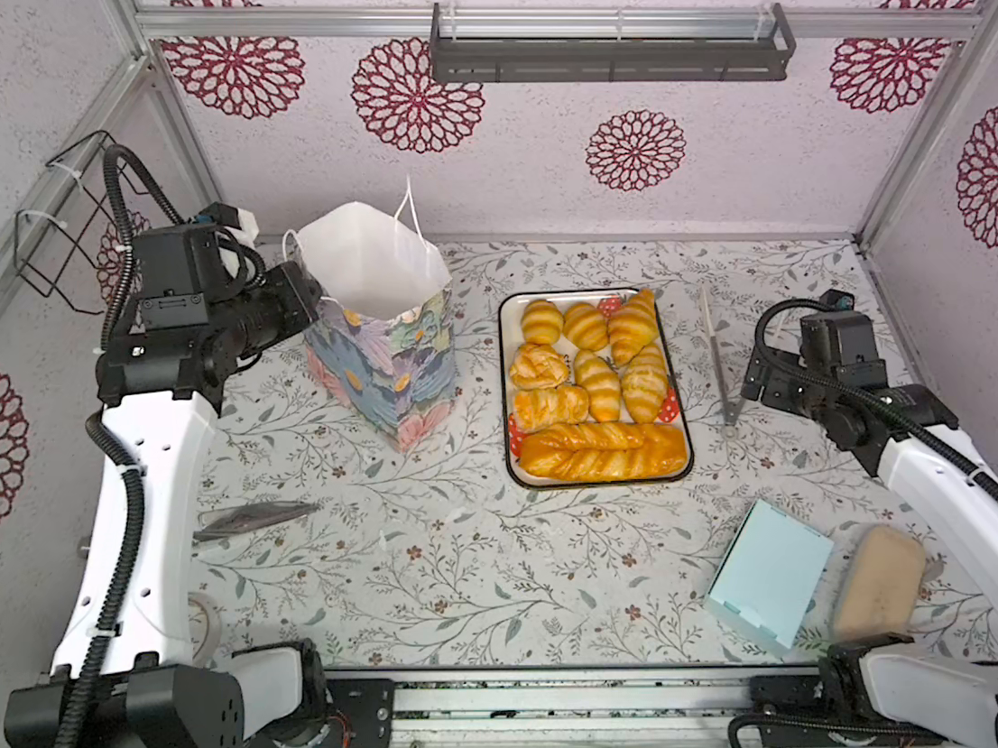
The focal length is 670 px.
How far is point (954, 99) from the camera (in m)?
1.027
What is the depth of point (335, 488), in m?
0.938
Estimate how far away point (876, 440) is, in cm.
56.9
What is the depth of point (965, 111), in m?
1.023
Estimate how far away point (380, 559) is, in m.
0.877
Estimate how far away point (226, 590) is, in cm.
85.1
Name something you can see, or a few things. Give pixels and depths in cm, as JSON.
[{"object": "tape roll", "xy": [204, 612], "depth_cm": 81.6}, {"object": "long braided bread loaf", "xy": [565, 451], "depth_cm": 92.6}, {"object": "flaky pastry bread", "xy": [537, 406], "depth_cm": 96.5}, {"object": "knotted bread", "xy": [532, 365], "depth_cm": 101.2}, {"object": "mint green box", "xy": [771, 560], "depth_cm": 83.8}]
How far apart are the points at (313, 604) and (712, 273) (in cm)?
82.0
